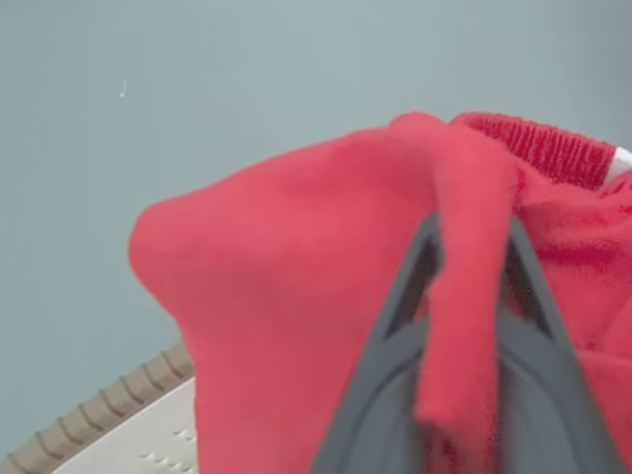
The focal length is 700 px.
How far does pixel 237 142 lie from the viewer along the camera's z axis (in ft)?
1.341

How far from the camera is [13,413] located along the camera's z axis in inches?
14.38

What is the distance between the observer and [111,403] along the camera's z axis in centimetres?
23.1

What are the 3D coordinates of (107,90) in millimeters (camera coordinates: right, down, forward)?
(-116, -84, 418)

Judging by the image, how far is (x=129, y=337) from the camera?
374 millimetres

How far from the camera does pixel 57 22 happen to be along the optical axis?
0.432 meters

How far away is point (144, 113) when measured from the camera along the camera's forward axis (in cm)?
41.4

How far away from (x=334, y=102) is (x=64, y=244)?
0.540 feet

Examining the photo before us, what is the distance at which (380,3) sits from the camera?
437 millimetres

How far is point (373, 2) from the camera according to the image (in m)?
0.437

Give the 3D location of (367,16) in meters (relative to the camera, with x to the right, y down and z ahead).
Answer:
(0.032, -0.139, 0.434)

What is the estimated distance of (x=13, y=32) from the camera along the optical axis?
430 mm

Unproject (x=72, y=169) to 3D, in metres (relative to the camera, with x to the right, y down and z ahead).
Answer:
(-0.129, -0.037, 0.404)
